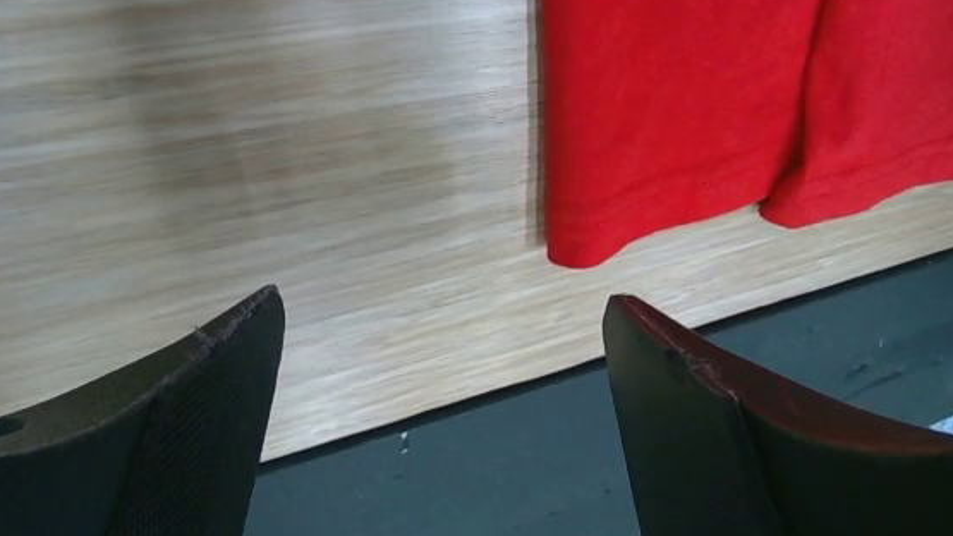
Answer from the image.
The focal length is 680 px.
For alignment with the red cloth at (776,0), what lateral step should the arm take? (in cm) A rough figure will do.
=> right by 9cm
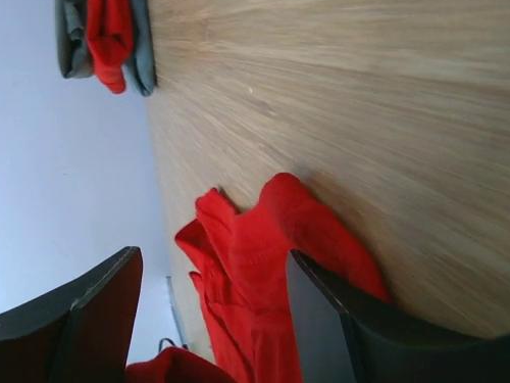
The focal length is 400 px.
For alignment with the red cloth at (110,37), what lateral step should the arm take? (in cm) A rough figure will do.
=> left by 11cm
